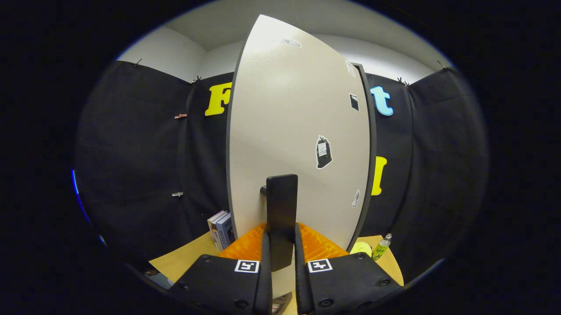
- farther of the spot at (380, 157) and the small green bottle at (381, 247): The spot at (380, 157)
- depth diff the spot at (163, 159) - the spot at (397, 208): -129 millimetres
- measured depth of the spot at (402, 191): 831 millimetres
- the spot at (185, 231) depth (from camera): 785 millimetres
